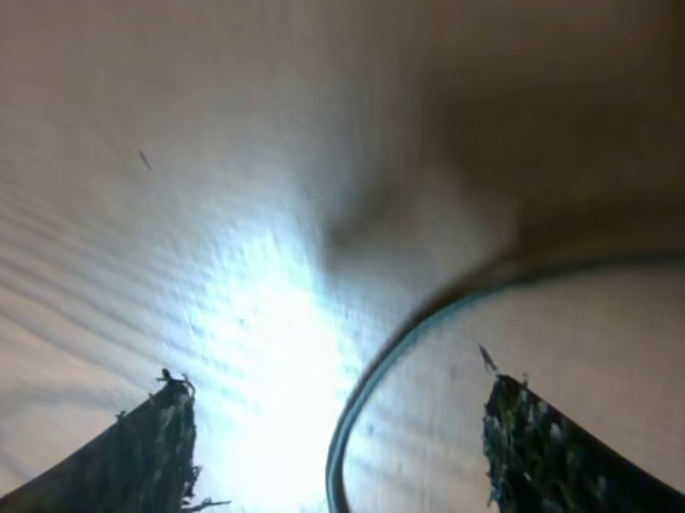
Input: Relative to the camera, is pixel <284, 421> farther off than pixel <638, 295>?
Output: yep
Input: Less than 55 millimetres from the camera: is that where pixel <607, 280> is?
Output: nope
Input: Along the viewing direction, how far away is pixel <493, 174>?
Output: 122 millimetres
Input: How far away from the viewer does pixel <538, 392> sit?
Output: 135 millimetres
Input: how far apart pixel <538, 392> and pixel <284, 421>
Output: 80 millimetres
